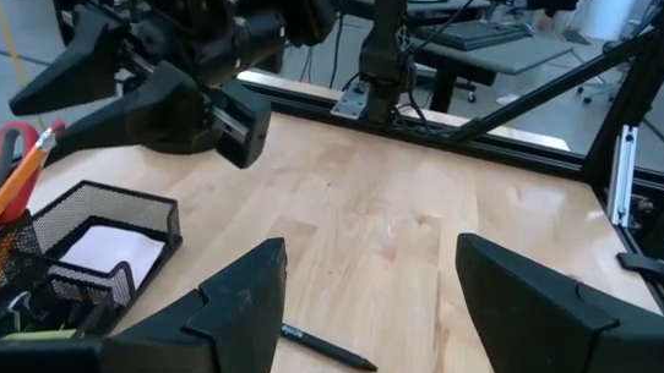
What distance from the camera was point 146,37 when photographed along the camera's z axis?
0.26 metres

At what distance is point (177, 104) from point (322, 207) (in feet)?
0.90

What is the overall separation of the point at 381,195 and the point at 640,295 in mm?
308

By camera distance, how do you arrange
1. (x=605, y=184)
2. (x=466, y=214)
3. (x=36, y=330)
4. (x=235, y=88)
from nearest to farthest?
(x=235, y=88)
(x=36, y=330)
(x=466, y=214)
(x=605, y=184)

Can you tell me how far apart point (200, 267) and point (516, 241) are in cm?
36.5

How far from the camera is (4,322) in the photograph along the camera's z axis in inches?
11.05

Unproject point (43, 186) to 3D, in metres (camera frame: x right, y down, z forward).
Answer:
(-0.337, 0.000, 0.459)

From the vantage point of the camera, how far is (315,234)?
1.474ft

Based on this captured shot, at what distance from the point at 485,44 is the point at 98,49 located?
1.07 metres

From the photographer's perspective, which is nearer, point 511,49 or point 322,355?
point 322,355

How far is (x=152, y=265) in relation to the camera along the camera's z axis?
0.37 metres

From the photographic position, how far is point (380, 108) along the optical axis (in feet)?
2.26

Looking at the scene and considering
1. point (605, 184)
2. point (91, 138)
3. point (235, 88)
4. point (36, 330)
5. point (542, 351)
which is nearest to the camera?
point (542, 351)

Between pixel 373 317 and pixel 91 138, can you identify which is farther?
pixel 373 317

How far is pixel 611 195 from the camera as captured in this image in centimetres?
56.8

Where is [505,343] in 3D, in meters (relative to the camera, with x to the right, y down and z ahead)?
(0.036, 0.032, 0.082)

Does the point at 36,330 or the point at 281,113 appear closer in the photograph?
the point at 36,330

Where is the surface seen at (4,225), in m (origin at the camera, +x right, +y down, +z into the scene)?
(-0.221, 0.026, 0.266)

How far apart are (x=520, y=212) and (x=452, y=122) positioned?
0.925ft

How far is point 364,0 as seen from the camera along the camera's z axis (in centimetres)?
116.0

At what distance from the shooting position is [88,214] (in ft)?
1.34

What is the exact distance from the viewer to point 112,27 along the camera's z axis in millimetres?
256

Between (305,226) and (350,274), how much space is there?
8.6 cm
